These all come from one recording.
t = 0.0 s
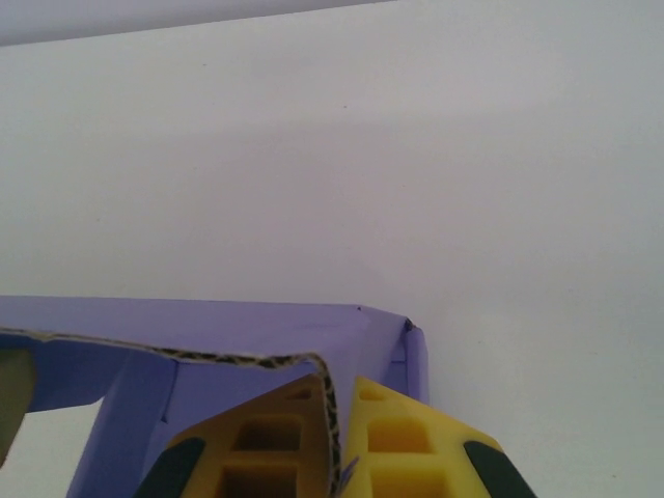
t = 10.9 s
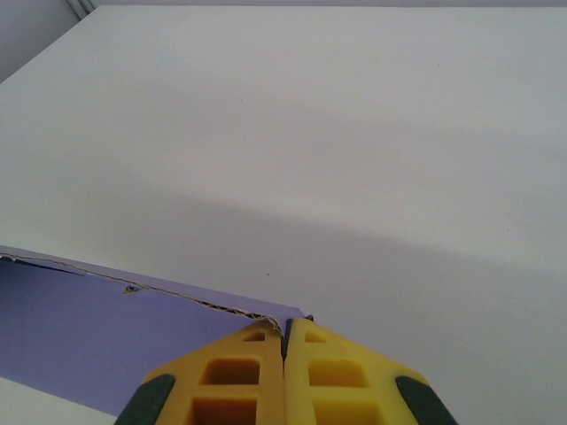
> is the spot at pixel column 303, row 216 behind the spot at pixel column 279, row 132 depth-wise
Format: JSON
{"value": false}
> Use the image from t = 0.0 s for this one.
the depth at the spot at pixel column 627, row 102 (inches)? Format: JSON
{"value_in": 10.2}
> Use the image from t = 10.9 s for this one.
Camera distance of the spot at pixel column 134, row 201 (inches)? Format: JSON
{"value_in": 12.2}
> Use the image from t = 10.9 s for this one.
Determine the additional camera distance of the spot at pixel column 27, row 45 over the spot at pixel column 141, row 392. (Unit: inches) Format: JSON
{"value_in": 20.9}
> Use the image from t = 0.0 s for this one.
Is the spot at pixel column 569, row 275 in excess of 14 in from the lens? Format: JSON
{"value": false}
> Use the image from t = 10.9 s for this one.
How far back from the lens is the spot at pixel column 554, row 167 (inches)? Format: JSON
{"value_in": 9.5}
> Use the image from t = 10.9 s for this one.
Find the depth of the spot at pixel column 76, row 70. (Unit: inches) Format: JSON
{"value_in": 19.4}
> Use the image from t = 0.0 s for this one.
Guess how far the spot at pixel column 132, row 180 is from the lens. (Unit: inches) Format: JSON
{"value_in": 11.7}
